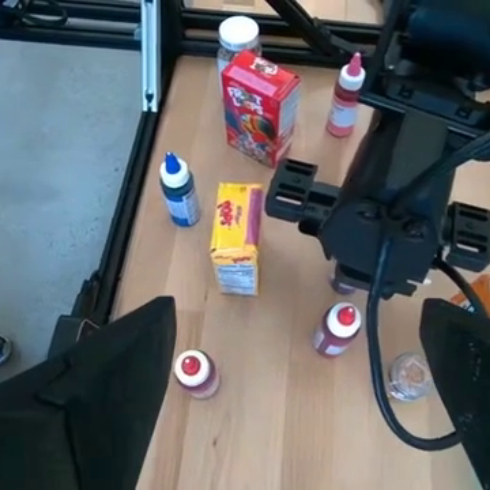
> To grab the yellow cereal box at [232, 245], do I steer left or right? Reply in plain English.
The side of the gripper that the yellow cereal box at [232, 245] is on is the left.
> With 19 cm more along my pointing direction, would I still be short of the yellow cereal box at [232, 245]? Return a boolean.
true
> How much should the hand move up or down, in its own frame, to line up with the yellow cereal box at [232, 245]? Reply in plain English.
For the arm to point straight at the yellow cereal box at [232, 245], its up/down shift in the gripper's frame is 7.8 cm down.
